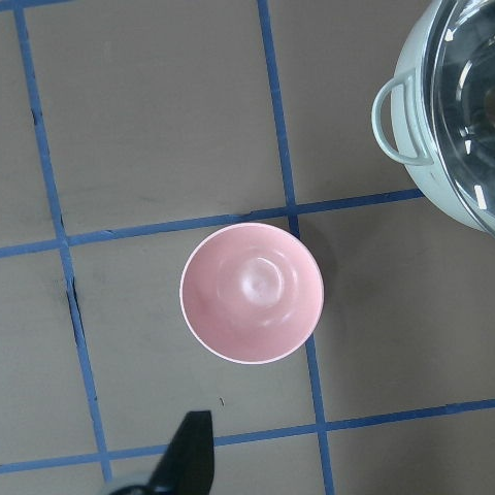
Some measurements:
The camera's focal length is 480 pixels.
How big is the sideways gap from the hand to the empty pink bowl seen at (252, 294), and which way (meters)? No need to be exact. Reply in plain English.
Maybe 0.08 meters to the left.
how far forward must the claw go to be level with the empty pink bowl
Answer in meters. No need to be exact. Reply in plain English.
0.33 meters or so.
